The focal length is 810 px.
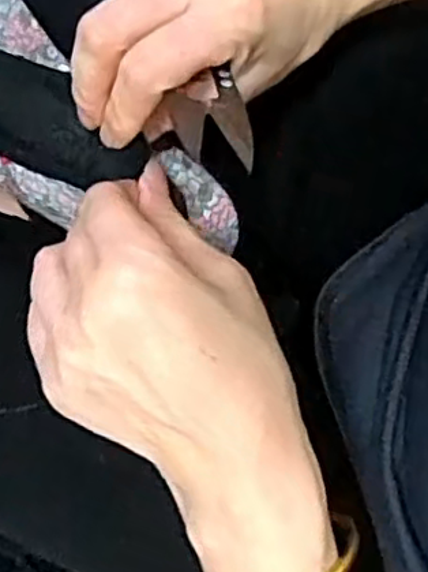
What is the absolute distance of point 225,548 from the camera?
0.282m

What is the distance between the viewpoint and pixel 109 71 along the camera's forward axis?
0.289 metres

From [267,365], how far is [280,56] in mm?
120

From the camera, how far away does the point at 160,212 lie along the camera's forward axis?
12.38 inches

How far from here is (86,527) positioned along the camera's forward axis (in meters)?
0.396

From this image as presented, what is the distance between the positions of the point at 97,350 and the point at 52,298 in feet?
0.099

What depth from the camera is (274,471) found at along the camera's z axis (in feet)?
0.907

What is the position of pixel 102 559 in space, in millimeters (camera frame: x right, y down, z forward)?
(-52, 122, 397)

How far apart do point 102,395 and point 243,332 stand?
0.166 feet

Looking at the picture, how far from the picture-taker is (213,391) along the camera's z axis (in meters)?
0.269

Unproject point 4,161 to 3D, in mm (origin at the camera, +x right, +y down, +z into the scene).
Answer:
(-92, -54, 348)

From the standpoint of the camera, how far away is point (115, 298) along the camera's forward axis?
26.1cm

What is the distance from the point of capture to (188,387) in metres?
0.268

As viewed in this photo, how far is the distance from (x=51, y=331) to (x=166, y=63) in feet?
0.332

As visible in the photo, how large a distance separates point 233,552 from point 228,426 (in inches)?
1.62

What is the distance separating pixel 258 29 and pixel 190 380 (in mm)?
125

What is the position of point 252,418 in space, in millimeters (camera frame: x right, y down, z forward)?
(11, 41, 274)

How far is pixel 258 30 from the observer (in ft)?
0.945
